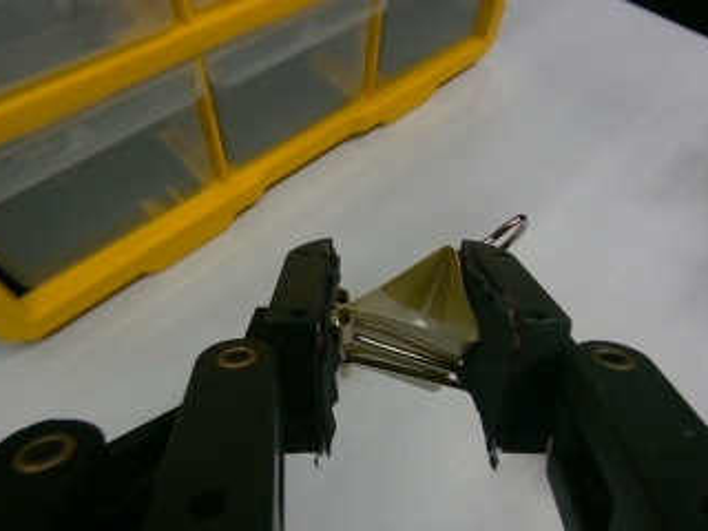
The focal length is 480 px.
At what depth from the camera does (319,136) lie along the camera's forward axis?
0.310 m

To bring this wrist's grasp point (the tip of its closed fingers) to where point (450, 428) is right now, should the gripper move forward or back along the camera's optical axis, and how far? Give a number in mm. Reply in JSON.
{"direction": "forward", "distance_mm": 122}

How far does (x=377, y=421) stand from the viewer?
235 millimetres

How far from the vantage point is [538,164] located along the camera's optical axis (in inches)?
13.35

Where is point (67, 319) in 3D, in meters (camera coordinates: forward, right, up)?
(0.252, -0.152, -0.029)

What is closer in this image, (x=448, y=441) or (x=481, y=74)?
(x=448, y=441)

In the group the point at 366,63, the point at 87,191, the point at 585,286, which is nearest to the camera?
the point at 87,191

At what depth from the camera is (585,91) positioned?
0.388 m

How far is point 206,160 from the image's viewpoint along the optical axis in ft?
0.864

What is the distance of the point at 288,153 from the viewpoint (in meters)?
0.299

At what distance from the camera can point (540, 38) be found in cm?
42.4

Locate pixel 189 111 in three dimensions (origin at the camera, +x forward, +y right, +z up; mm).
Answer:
(232, -80, 74)

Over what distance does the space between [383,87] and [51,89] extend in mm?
216

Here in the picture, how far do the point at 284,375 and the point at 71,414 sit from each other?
0.199 metres

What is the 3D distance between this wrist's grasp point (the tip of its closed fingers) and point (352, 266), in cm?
17.0

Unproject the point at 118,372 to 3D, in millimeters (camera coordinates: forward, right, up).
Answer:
(239, -118, -54)

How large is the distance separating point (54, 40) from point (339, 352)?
0.524 ft

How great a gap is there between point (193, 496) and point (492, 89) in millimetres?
393

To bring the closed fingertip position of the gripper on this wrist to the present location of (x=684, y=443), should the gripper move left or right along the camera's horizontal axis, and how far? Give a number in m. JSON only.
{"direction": "right", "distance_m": 0.029}

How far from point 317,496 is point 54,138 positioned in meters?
0.186

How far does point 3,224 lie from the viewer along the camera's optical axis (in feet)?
0.664

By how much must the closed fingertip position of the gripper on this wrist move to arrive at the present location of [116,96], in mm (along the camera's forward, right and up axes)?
(80, -106, 76)

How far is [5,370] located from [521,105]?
0.378 meters

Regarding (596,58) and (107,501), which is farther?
(596,58)

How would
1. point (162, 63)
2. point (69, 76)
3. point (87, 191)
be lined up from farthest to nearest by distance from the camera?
point (87, 191), point (162, 63), point (69, 76)

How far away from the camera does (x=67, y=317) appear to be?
0.242 metres

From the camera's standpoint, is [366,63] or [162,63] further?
[366,63]
